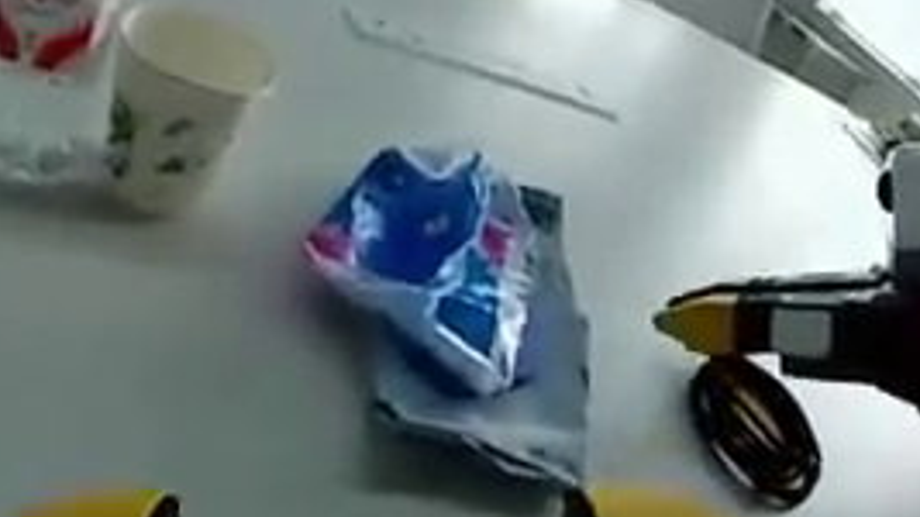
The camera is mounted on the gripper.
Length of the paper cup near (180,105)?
roughly 92 mm

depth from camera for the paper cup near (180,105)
roughly 284 mm

